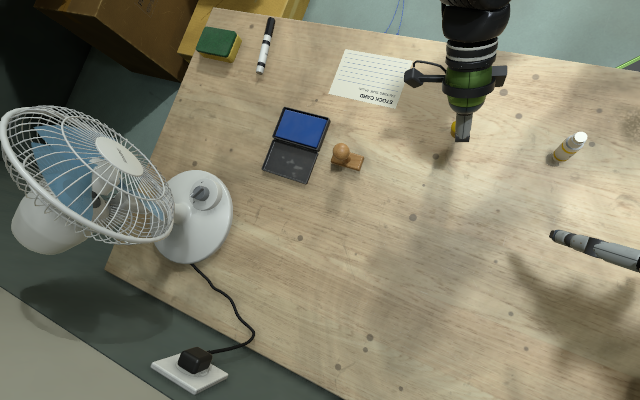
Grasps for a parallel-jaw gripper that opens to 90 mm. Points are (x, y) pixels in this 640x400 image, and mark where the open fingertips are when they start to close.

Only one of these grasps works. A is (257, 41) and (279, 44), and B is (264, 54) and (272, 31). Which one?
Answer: A

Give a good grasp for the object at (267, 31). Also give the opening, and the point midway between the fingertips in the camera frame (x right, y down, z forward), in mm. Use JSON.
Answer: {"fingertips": [[257, 47], [277, 43]], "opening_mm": 51, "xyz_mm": [-121, -356, 827]}

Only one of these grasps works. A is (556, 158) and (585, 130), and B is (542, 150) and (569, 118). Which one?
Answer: A

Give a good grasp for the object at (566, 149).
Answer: [[559, 135], [585, 154]]

